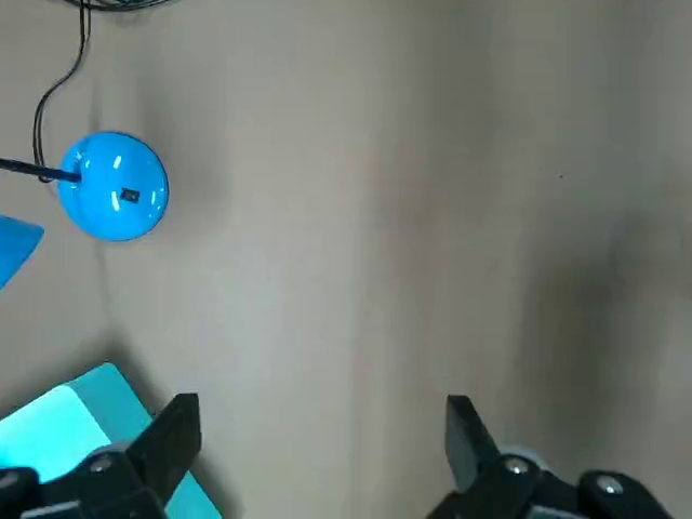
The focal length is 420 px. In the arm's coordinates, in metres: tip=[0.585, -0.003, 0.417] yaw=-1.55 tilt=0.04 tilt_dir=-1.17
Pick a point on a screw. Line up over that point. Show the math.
Screw: at (609, 483)
Going straight down, the gripper lands at: (336, 267)
Gap right in the picture: about 0.062 m
Gap up in the picture: about 0.011 m (as if seen from straight overhead; perspective puts the point's pixel below the landing spot)
Picture right, in the arm's axes = (cos(yaw), sin(yaw)) = (cos(-1.55), sin(-1.55)) = (0.021, -1.000)
Picture up, in the arm's axes = (-sin(yaw), cos(yaw)) = (1.000, 0.021)
Move = gap right * picture right + gap up * picture up = 0.062 * (0.021, -1.000) + 0.011 * (1.000, 0.021) = (0.012, -0.062) m
New position = tip + move = (0.585, -0.003) + (0.012, -0.062) = (0.597, -0.065) m
Distance to move = sqrt(0.012^2 + (-0.062)^2) = 0.063 m
Lined up already (within 0.02 m)? 0.063 >= 0.02, so no
